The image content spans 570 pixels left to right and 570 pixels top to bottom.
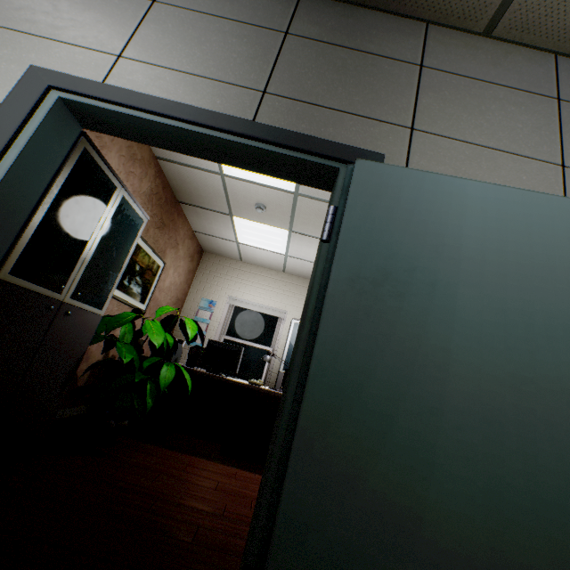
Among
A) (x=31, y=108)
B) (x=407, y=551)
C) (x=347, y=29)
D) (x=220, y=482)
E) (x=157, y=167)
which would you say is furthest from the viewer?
(x=157, y=167)

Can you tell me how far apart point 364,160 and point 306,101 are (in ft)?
1.76

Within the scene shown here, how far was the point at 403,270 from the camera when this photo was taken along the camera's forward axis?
3.72 feet

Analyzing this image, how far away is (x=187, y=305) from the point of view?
6191 mm

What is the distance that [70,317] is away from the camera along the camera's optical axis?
7.27 ft

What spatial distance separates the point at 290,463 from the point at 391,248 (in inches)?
34.3

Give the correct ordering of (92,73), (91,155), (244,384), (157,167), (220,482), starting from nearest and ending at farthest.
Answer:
(92,73)
(91,155)
(220,482)
(244,384)
(157,167)

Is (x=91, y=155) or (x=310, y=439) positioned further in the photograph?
(x=91, y=155)

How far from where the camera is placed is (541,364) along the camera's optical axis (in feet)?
3.30

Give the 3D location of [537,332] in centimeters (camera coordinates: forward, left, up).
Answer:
(104, -92, -17)

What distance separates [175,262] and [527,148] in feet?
16.2

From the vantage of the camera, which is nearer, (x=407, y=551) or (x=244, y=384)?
(x=407, y=551)

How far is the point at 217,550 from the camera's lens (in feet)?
5.55

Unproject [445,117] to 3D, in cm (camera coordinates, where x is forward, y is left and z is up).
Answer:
(156, -88, 92)

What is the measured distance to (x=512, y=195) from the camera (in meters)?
1.23

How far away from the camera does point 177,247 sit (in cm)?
512

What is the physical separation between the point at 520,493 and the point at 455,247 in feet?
2.79

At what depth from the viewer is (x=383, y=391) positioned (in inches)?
39.0

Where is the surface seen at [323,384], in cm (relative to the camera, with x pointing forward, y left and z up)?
(100, -14, -35)

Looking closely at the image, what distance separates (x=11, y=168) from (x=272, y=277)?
5295mm

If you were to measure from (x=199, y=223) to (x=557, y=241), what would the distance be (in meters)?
4.97

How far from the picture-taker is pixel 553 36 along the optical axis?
1682mm

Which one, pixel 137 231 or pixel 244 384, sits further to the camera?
pixel 244 384
